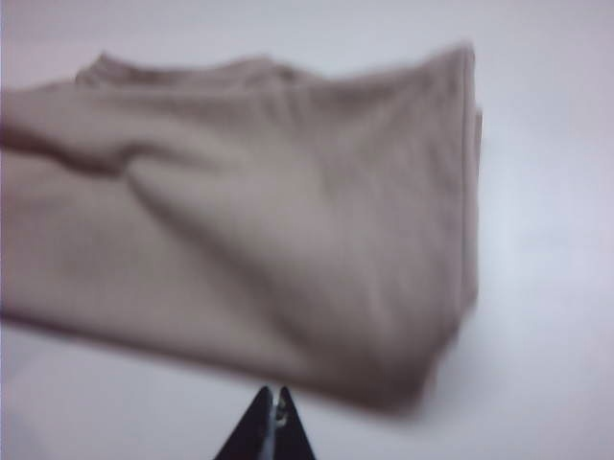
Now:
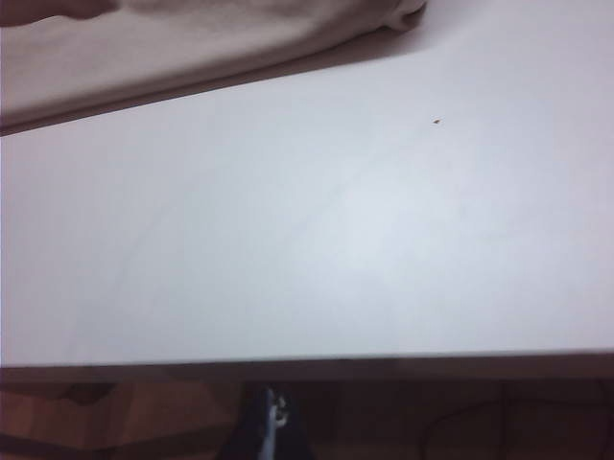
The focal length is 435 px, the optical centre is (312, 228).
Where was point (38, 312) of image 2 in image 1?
out of view
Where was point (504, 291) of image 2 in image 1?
out of view
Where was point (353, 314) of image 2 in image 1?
out of view
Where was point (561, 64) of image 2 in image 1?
out of view
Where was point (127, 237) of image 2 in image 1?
out of view
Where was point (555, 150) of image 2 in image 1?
out of view
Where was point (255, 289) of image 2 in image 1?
out of view
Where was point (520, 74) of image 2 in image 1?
out of view
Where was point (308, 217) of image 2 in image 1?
out of view
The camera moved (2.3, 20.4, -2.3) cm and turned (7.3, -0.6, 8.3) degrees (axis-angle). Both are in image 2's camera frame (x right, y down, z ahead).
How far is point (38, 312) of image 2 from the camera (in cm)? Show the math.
Same point in image 1: out of view, so can't triangulate
Estimated depth ≈ 20.5 cm
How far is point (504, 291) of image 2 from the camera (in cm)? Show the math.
Same point in image 1: out of view, so can't triangulate
Estimated depth ≈ 13.9 cm
